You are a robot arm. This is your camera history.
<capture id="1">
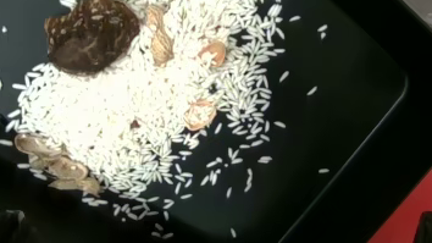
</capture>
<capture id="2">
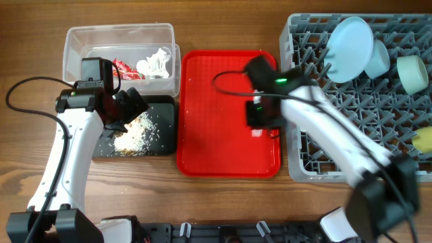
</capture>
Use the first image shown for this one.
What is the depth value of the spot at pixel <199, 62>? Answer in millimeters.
195 mm.

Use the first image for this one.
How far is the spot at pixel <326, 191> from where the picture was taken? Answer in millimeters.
238 mm.

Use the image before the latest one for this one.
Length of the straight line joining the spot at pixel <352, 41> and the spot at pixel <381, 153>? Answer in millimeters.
65 mm.

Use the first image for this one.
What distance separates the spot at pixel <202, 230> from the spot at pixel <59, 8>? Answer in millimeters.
142 mm.

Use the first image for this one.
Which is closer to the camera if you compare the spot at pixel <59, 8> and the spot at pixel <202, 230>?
The spot at pixel <59, 8>.

